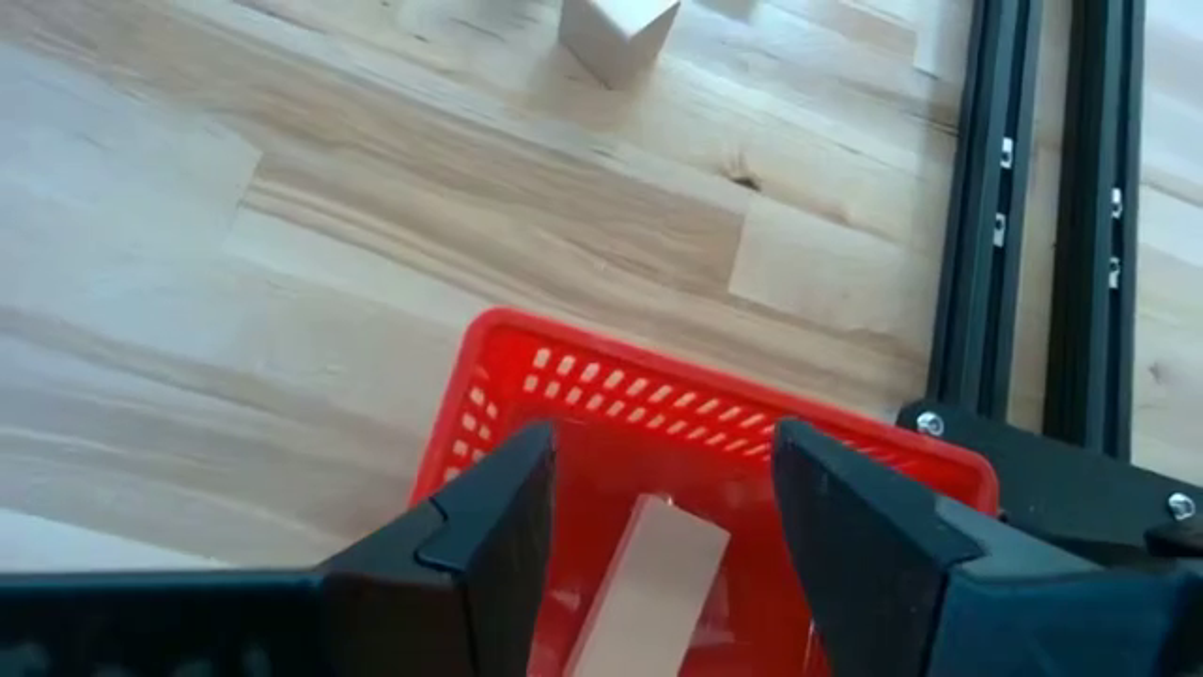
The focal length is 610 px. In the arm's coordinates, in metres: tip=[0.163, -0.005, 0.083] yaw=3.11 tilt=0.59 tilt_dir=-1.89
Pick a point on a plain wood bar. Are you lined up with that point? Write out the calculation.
Plain wood bar: pixel (647, 583)
Where the gripper would land: (592, 454)
Error right in the picture ≈ 0.014 m
Error up in the picture ≈ -0.039 m
Picture right, in the arm's axes = (cos(yaw), sin(yaw)) = (cos(3.11), sin(3.11)) = (-1.000, 0.032)
Picture up, in the arm's axes = (-sin(yaw), cos(yaw)) = (-0.032, -1.000)
Move = error right × picture right + error up × picture up = 0.014 × (-1.000, 0.032) + (-0.039) × (-0.032, -1.000) = (-0.013, 0.039) m
New position = tip + move = (0.163, -0.005) + (-0.013, 0.039) = (0.150, 0.034) m
Distance to move = √((-0.013)² + 0.039²) = 0.041 m
Lined up (within 0.02 m)? 0.041 ≥ 0.02, so no
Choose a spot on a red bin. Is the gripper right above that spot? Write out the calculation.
Red bin: pixel (562, 384)
Where the gripper would land: (592, 454)
Error right in the picture ≈ -0.013 m
Error up in the picture ≈ 0.020 m
Picture right, in the arm's axes = (cos(yaw), sin(yaw)) = (cos(3.11), sin(3.11)) = (-1.000, 0.032)
Picture up, in the arm's axes = (-sin(yaw), cos(yaw)) = (-0.032, -1.000)
Move = error right × picture right + error up × picture up = -0.013 × (-1.000, 0.032) + 0.020 × (-0.032, -1.000) = (0.012, -0.020) m
New position = tip + move = (0.163, -0.005) + (0.012, -0.020) = (0.175, -0.025) m
Distance to move = √(0.012² + (-0.020)²) = 0.023 m
Lined up (within 0.02 m)? 0.023 ≥ 0.02, so no
